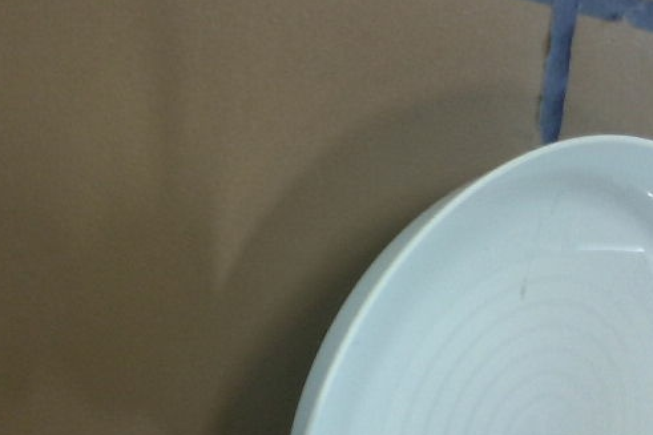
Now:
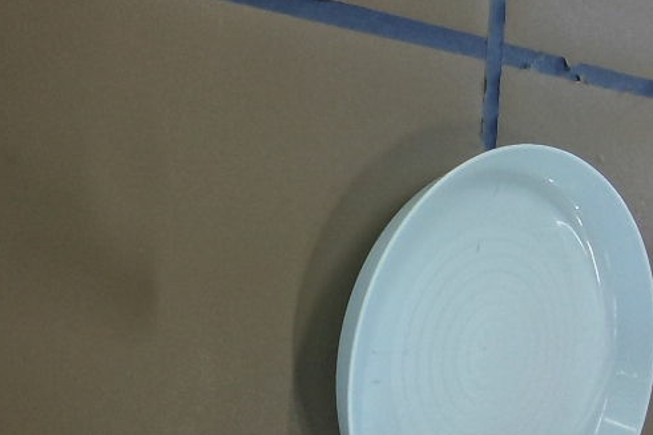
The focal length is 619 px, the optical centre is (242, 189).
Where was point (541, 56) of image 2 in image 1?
[641, 3]
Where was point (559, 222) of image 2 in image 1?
[652, 253]
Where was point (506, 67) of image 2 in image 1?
[583, 17]
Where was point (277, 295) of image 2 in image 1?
[197, 358]
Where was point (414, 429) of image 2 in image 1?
out of view
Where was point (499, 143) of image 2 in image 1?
[565, 130]
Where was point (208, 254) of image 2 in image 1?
[81, 297]
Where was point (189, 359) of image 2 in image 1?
out of view
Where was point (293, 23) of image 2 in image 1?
out of view
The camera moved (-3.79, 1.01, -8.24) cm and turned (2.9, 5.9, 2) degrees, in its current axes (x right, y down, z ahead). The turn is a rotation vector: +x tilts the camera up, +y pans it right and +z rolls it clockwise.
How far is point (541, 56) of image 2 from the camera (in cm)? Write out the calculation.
Match in image 1: (641, 3)
Lens distortion: small
Without the rotation = (641, 3) rotated by (-2.9, -5.9, -2) degrees = (546, 34)
Disparity in y = 34 - 56 = -22 px
Pixels from centre = 34 - 189 = -155 px
Depth = (focal length * move down - pixels from centre * move ahead) / disparity = (619 * 1.01 - (-155) * (-8.24)) / (-22) = (625.19 - 1277.2) / (-22) = -652.01 / (-22) = 29.6 cm
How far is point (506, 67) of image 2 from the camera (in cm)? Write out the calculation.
Match in image 1: (583, 17)
Lens distortion: small
Without the rotation = (583, 17) rotated by (-2.9, -5.9, -2) degrees = (495, 48)
Disparity in y = 48 - 67 = -19 px
Pixels from centre = 48 - 189 = -141 px
Depth = (focal length * move down - pixels from centre * move ahead) / disparity = (619 * 1.01 - (-141) * (-8.24)) / (-19) = (625.19 - 1161.84) / (-19) = -536.65 / (-19) = 28.2 cm
